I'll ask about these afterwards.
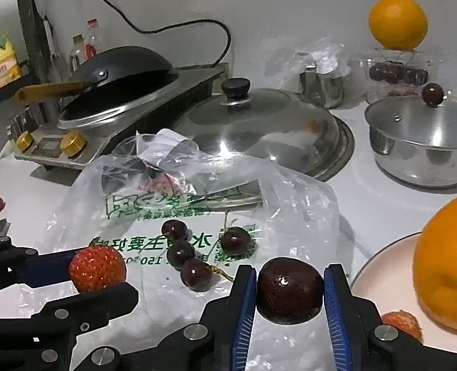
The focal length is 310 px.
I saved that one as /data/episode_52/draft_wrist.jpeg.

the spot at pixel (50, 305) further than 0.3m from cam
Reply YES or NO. NO.
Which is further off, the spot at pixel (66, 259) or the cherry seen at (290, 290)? The spot at pixel (66, 259).
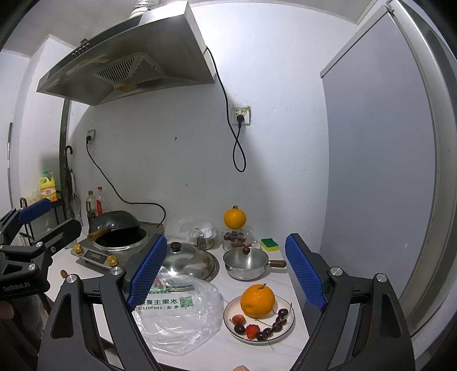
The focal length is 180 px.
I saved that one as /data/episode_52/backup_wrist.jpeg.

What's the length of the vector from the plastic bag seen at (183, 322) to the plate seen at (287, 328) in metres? Roughly 0.270m.
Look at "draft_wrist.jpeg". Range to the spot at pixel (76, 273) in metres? Roughly 0.153m.
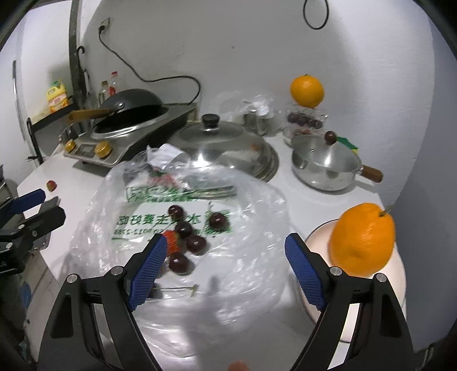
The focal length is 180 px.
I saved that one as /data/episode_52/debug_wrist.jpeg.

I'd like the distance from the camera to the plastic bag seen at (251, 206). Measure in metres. Roughly 0.237m.
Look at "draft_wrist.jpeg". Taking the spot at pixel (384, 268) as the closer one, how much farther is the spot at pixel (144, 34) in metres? Roughly 0.592m.
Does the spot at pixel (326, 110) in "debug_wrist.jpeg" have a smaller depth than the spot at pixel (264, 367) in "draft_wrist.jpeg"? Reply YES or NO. NO.
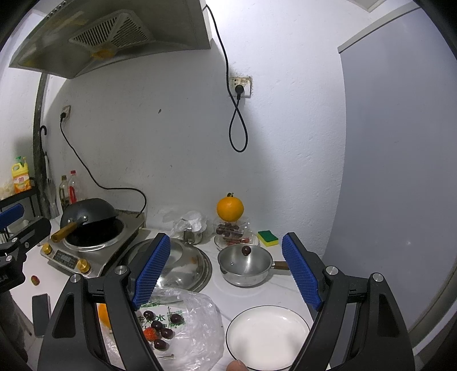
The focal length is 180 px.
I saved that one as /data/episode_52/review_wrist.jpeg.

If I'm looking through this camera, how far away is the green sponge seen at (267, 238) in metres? Roughly 0.696m.
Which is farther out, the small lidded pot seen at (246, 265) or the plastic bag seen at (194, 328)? The small lidded pot.
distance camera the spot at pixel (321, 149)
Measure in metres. Roughly 0.685m.
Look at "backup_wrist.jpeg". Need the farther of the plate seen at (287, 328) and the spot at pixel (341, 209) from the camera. The spot at pixel (341, 209).
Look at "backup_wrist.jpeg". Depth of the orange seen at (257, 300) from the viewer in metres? Roughly 0.361m.
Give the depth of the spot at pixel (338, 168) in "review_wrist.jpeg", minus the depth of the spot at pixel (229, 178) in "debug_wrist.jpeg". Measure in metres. 0.447m.
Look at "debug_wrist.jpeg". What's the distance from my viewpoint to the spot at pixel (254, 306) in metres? Roughly 0.165m.
